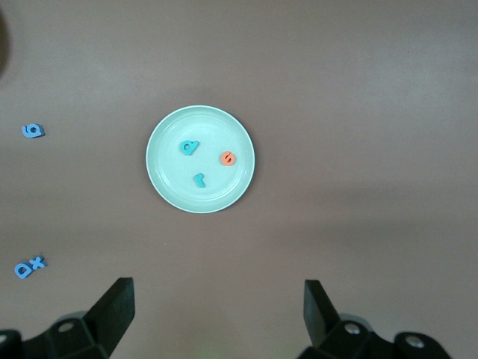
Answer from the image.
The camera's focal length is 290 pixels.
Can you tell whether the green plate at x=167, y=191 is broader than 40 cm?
Nope
